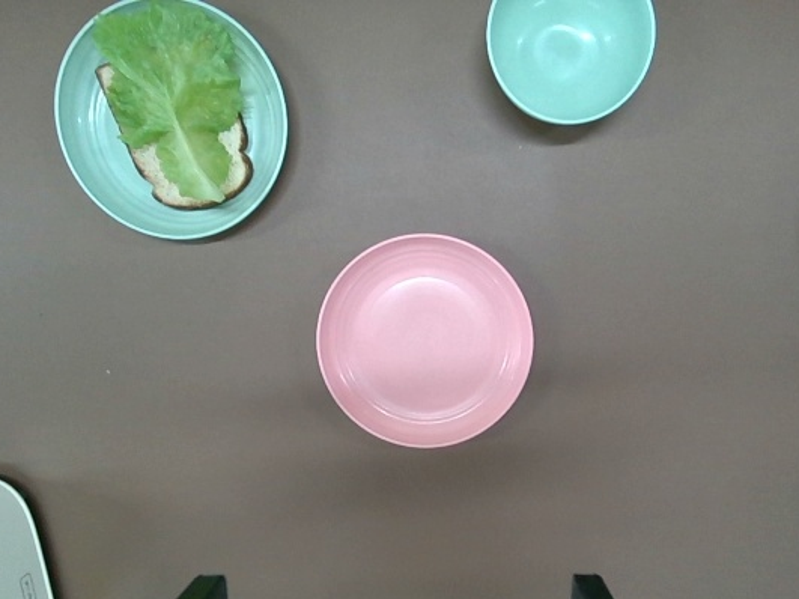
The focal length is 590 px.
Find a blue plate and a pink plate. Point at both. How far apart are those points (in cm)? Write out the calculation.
Blue plate: pixel (569, 59), depth ≈ 50.4 cm
Pink plate: pixel (425, 331), depth ≈ 55.5 cm
Gap in the image plane ≈ 26.6 cm
Depth gap = 55.5 - 50.4 = 5.1 cm
Straight-line distance = sqrt(gap in the image plane^2 + depth gap^2) = sqrt(26.6^2 + 5.1^2) = 27.1 cm
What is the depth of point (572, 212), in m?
0.537
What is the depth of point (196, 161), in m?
0.492
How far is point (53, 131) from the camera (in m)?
0.524
